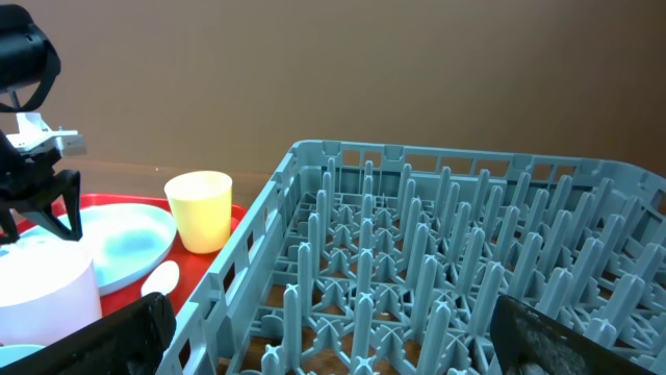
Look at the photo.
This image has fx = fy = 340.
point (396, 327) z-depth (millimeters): 296
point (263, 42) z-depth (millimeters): 550
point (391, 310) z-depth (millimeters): 320
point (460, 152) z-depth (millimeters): 471
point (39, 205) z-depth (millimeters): 308
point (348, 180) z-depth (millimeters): 498
